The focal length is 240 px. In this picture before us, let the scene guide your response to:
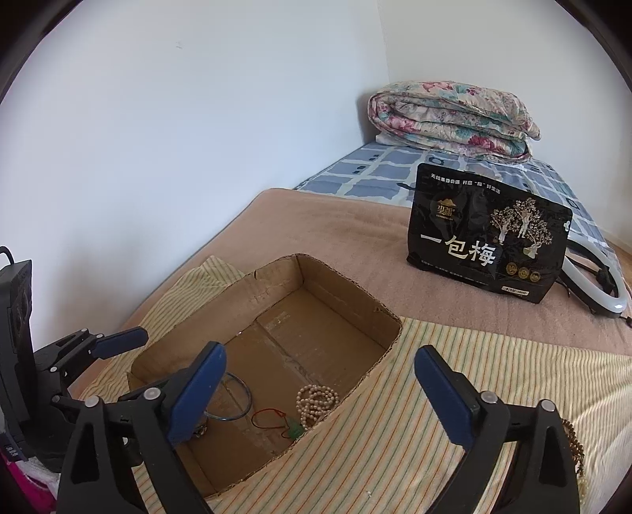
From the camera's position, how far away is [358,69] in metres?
0.768

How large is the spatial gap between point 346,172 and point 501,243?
57.2cm

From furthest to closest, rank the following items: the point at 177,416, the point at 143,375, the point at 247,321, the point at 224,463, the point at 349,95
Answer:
the point at 349,95, the point at 247,321, the point at 143,375, the point at 224,463, the point at 177,416

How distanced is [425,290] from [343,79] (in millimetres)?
871

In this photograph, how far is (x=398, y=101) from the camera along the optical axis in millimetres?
762

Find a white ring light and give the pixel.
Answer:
(593, 277)

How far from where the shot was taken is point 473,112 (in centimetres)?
63.5

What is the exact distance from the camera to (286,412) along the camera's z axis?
212mm

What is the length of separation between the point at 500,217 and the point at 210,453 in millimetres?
433

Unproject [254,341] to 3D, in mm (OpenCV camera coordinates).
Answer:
(-78, 80, 281)

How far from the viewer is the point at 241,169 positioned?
1.669ft

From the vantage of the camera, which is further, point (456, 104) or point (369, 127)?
point (369, 127)

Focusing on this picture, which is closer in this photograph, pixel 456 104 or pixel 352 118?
pixel 456 104

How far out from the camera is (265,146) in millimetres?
542

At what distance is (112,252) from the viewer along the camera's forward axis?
0.306 metres

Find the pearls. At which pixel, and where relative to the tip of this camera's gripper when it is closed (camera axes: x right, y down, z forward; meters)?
(316, 399), offset (-0.003, 0.087, 0.089)

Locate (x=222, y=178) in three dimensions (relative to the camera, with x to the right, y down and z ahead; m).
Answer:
(-0.208, -0.210, 0.472)

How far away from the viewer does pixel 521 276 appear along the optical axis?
0.798 ft

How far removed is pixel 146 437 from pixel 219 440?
0.202 m
